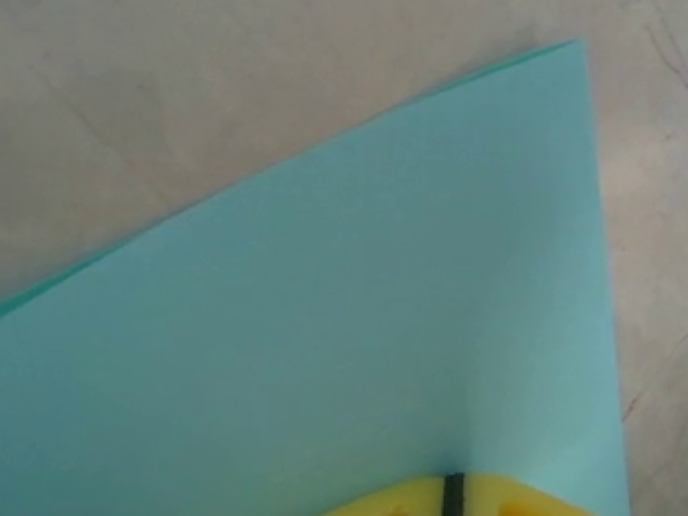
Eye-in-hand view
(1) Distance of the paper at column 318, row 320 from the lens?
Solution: Approximately 7.3 cm.
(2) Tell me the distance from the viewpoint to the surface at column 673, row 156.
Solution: Approximately 9.0 cm.
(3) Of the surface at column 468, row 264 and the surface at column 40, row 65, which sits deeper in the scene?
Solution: The surface at column 468, row 264.
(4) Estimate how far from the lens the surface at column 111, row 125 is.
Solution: Approximately 5.9 cm.
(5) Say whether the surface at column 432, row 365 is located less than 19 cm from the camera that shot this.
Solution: Yes.
